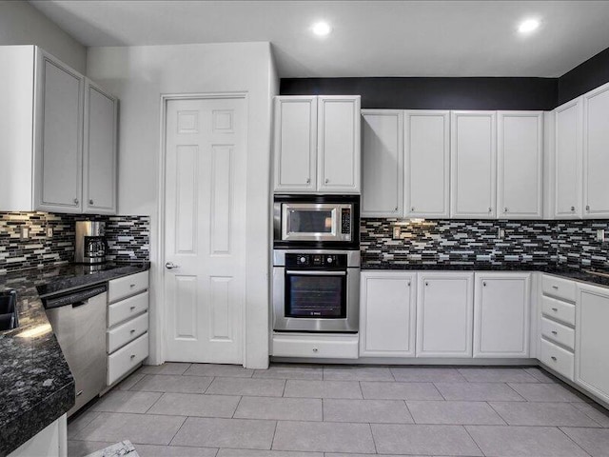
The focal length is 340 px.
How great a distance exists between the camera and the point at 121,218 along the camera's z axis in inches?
119

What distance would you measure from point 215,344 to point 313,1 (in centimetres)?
282

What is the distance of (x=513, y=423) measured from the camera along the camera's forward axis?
2164 mm

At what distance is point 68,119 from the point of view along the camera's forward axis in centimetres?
236

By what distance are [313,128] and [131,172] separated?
1.65m

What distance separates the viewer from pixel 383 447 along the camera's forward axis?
1.91 meters

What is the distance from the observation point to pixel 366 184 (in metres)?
3.23

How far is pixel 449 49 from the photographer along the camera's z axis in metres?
2.93

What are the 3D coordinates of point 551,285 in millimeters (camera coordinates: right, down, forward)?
(2070, 475, 2828)

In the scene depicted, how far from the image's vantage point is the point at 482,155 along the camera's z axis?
3.20 metres

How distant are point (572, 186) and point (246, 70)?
3.02 m

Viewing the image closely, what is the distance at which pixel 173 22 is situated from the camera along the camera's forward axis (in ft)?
8.63

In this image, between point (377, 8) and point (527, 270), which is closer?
point (377, 8)

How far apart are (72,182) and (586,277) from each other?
3813 millimetres

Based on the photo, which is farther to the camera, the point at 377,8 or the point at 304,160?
the point at 304,160

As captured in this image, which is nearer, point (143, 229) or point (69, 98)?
point (69, 98)

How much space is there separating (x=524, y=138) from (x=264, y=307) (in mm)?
2906

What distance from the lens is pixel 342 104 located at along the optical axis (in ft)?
9.77

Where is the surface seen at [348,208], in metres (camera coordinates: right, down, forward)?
(0.39, -0.18, 2.95)

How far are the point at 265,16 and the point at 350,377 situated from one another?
9.60 ft

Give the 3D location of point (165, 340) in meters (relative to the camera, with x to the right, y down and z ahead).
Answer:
(-1.24, 0.99, 2.99)
